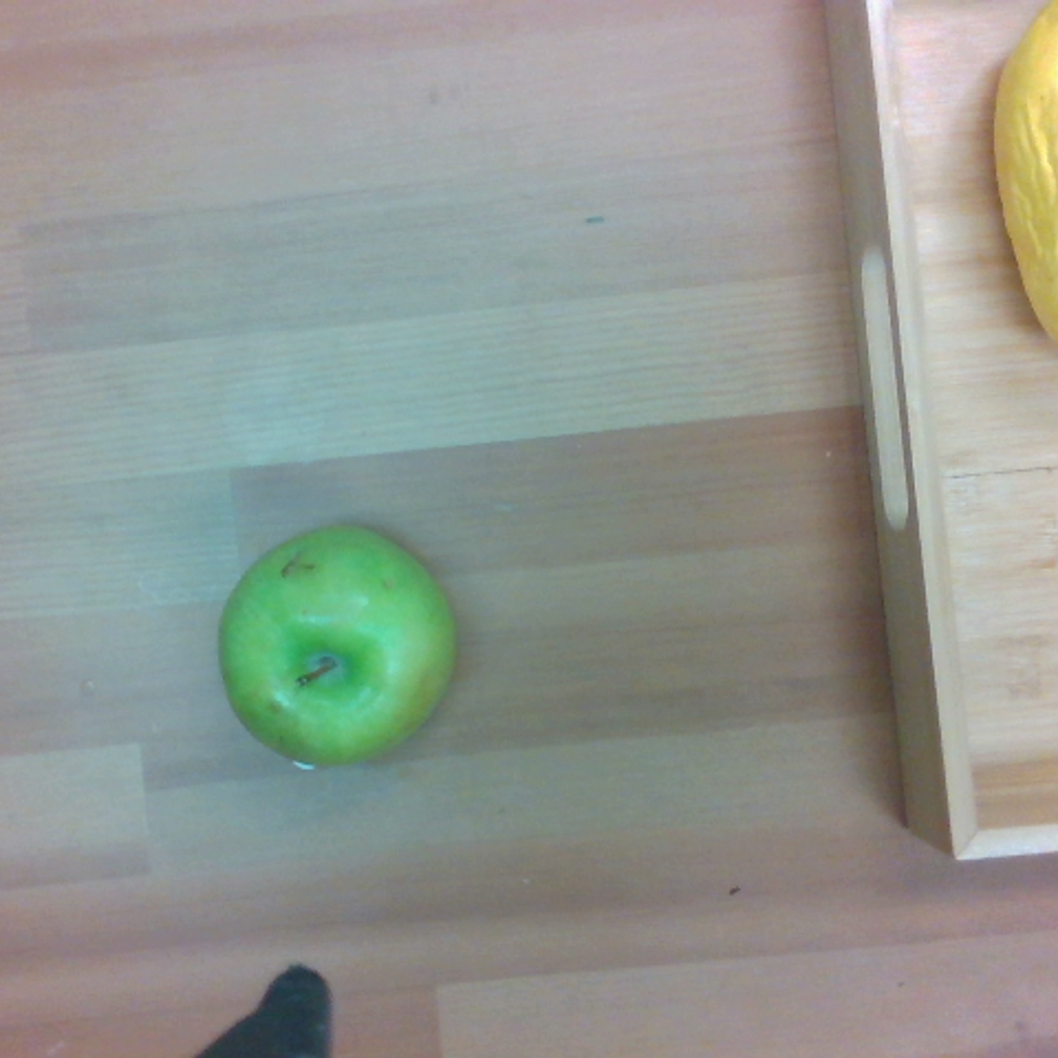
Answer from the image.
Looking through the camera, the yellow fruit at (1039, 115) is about 14.5in away.
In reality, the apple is 2.6in wide.
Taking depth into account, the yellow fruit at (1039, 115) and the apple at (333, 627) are 9.4in apart.
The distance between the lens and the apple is 14.2in.
